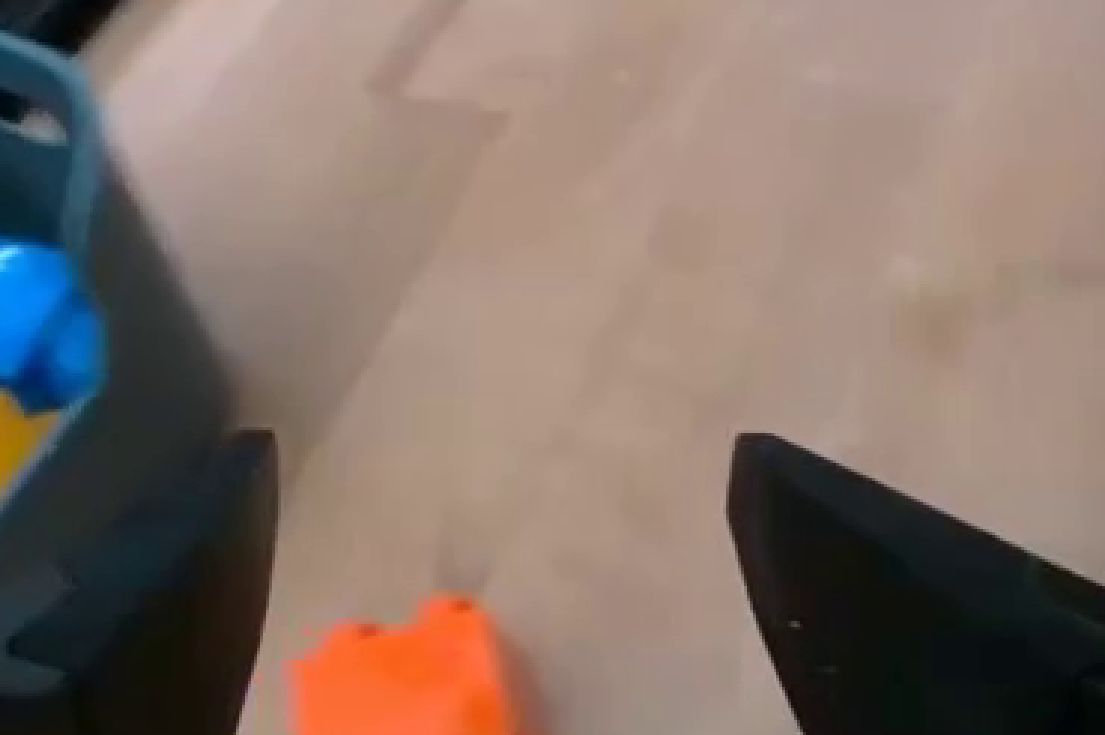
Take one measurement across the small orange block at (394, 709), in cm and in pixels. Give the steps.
Actual size ≈ 3.5 cm
Opposite edges: (294, 729), (514, 686)
Apparent size = √((514 - 294)² + (729 - 686)²) = 224 px
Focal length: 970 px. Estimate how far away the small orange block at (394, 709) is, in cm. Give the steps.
Depth = focal length · actual size / apparent size = 970 · 3.5 / 224 = 15.2 cm
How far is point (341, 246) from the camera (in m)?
0.235
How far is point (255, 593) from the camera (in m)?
0.095
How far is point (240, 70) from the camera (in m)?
0.288
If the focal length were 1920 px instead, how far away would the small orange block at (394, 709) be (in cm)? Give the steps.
Depth = focal length · actual size / apparent size = 1920 · 3.5 / 224 = 30.0 cm
